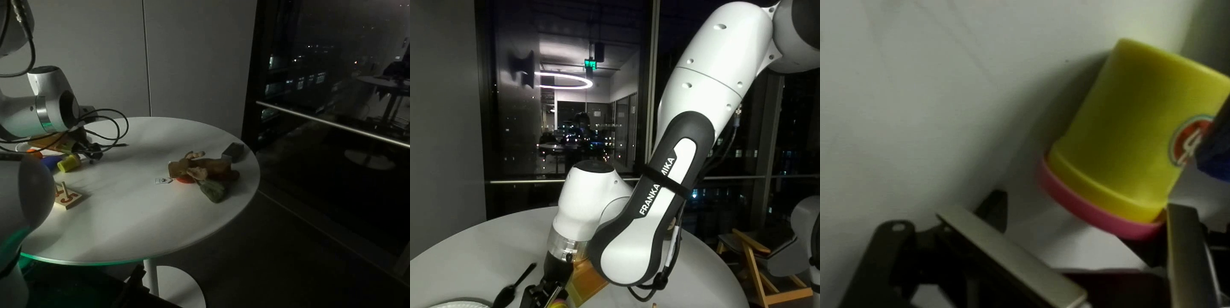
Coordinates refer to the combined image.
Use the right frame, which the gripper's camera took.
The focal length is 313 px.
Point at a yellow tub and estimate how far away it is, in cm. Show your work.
Location: (1120, 132)
Opposite edges: (1087, 222), (1173, 53)
Size in the image = √((1173 − 1087)² + (222 − 53)²) = 190 px
Physical size ≈ 5.8 cm
Depth = focal length × physical size / size in the image = 313 × 5.8 / 190 = 9.6 cm
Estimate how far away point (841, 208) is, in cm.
15.7
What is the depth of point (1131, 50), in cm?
9.8
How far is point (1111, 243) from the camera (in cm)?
19.3
